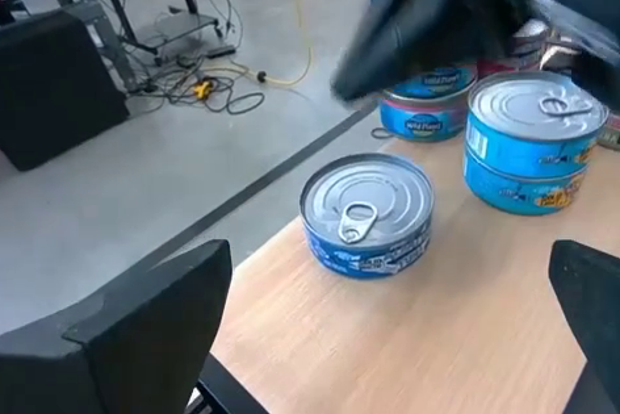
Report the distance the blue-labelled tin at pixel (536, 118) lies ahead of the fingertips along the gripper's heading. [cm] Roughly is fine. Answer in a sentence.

Counting only the direction the gripper points, the blue-labelled tin at pixel (536, 118) is ahead of the jaw tips by 17 cm.

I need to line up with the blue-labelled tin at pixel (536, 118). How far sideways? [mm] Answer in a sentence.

To line the gripper up with the blue-labelled tin at pixel (536, 118), it needs to move 102 mm right.

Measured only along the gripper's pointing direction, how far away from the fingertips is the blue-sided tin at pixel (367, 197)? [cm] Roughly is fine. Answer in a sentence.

The remaining forward travel before the fingers are even with the blue-sided tin at pixel (367, 197) is 16 cm.

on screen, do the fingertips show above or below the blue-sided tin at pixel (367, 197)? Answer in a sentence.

In the frame, the fingertips are below the blue-sided tin at pixel (367, 197).

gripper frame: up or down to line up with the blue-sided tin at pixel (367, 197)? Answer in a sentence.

To aim directly at the blue-sided tin at pixel (367, 197), the end effector must shift, in its own frame, down.

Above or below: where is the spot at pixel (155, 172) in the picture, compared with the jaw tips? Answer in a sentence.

The spot at pixel (155, 172) appears above the jaw tips in the picture.

